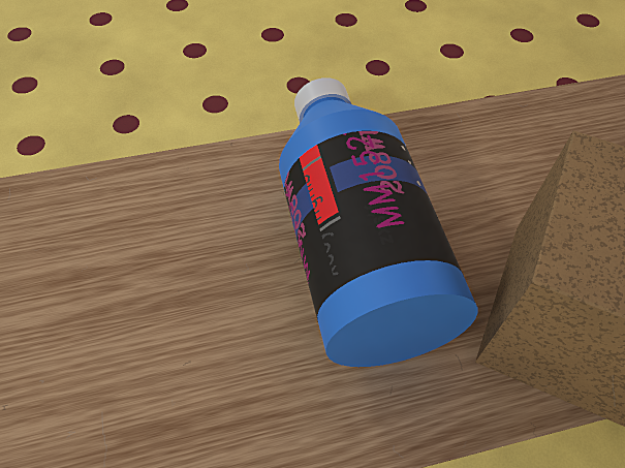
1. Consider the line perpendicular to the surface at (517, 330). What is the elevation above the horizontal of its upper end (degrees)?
approximately 0 deg
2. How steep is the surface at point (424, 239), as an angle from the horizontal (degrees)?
approximately 23 deg
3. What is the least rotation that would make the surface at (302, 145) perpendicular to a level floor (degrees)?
approximately 45 deg
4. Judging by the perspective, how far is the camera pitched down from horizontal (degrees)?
approximately 55 deg
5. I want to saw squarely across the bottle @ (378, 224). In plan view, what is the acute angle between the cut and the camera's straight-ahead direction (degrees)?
approximately 77 deg
